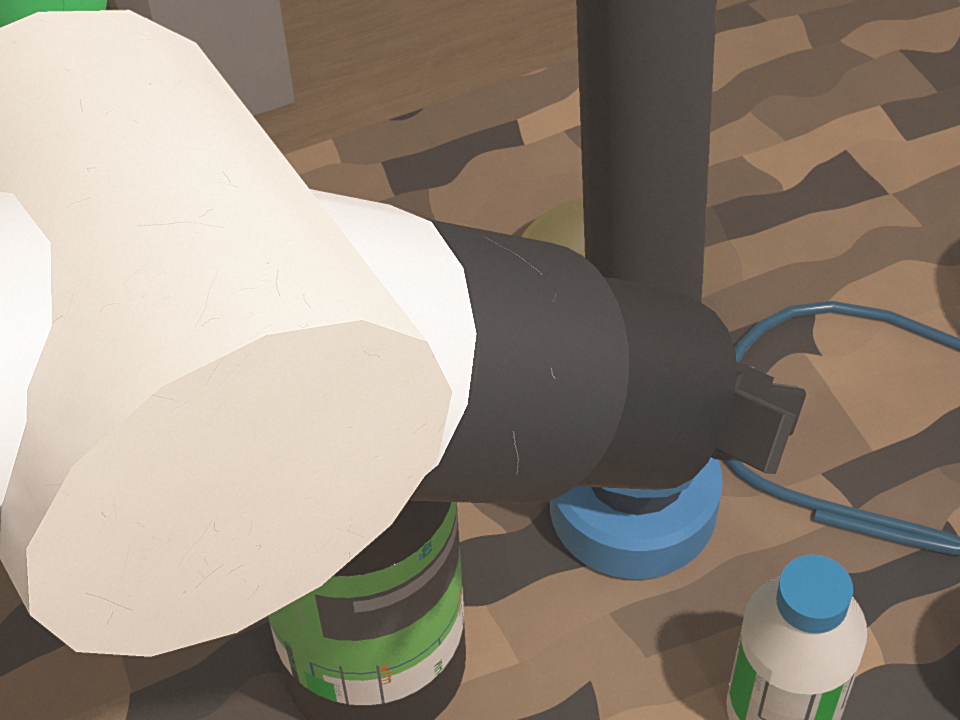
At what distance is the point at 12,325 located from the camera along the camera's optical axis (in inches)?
13.08

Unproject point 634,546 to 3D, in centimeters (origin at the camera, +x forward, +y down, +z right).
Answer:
(81.3, 8.9, 7.4)

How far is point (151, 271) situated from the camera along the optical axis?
0.338 metres

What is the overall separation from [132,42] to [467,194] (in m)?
0.611

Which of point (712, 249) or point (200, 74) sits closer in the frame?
point (200, 74)

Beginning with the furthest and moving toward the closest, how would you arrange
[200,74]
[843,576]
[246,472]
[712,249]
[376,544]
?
[712,249], [843,576], [376,544], [200,74], [246,472]

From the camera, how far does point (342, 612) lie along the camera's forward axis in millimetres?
691

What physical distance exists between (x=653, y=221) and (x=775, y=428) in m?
0.182

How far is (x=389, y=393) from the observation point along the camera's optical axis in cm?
36.5

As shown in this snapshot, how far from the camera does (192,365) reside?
0.324m

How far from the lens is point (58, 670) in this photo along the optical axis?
2.681ft

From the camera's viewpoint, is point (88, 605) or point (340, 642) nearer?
point (88, 605)

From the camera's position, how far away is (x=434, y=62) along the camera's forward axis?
2181 millimetres

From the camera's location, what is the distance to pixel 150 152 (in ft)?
1.176

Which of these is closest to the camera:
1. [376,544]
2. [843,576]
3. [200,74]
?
[200,74]

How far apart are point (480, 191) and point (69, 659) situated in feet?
1.174

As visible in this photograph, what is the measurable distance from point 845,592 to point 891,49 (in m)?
0.469

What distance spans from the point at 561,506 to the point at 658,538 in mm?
50

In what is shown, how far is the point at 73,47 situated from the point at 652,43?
10.06 inches

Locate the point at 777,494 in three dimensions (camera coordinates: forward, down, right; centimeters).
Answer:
(86.1, 6.8, 15.0)

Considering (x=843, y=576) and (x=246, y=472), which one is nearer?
(x=246, y=472)

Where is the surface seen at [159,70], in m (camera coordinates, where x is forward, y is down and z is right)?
(0.383, -0.065, -0.072)

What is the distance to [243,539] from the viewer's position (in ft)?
1.226
